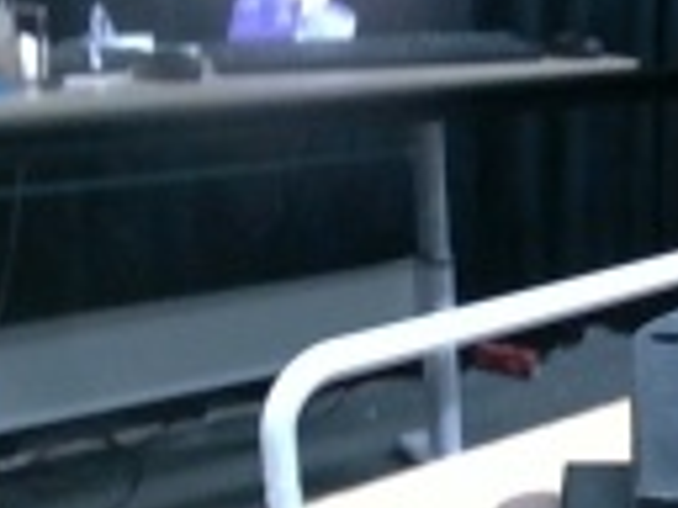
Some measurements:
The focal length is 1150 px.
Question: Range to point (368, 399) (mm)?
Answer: around 2376mm

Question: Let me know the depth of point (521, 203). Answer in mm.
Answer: around 2496mm

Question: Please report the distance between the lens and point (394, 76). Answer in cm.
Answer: around 142.4cm

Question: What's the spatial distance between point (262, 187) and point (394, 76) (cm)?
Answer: around 85.2cm

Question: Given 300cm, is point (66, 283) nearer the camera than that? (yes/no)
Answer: yes

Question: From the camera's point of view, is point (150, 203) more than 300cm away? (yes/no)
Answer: no

